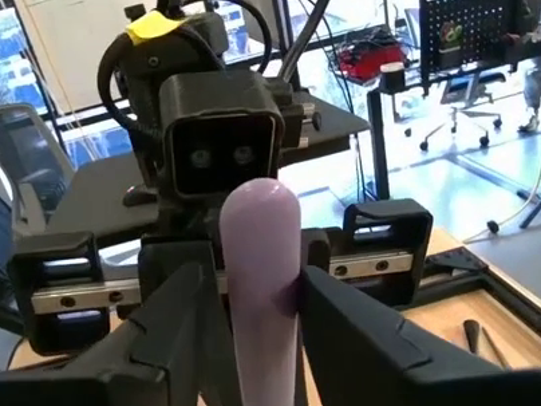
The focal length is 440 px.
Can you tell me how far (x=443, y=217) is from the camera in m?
2.500

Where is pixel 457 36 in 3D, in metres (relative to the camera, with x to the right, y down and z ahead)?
(0.838, -0.755, 2.073)

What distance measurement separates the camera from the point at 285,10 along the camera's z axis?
37.89 inches

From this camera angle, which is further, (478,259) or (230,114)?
(478,259)

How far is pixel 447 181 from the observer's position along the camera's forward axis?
2882mm

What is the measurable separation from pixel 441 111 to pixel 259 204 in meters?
3.721

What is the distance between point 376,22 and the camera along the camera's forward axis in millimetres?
3385

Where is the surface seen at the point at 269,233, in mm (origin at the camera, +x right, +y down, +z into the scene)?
(0, 7, 97)

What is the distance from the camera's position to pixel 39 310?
17.5 centimetres

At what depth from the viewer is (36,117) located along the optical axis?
1760 mm

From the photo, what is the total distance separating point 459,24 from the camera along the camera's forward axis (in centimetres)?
205.2

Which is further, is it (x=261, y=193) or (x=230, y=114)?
(x=230, y=114)

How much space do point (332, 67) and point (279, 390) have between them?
2.808 metres

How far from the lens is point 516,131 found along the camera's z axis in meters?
3.371

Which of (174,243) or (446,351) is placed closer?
(446,351)

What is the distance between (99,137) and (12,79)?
789 millimetres

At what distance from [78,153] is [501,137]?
120.43 inches
